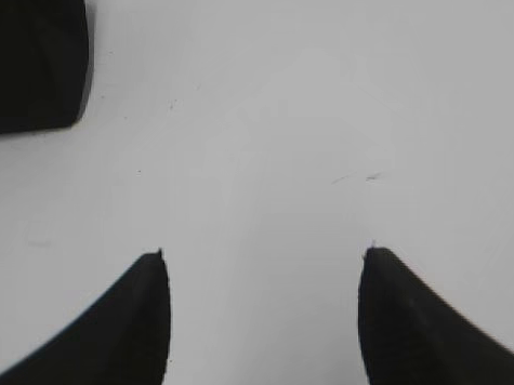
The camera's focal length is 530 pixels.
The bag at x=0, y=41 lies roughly 30.1 centimeters from the fingertips.
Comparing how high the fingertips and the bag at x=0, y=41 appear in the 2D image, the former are lower.
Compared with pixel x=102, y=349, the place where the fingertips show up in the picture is higher.
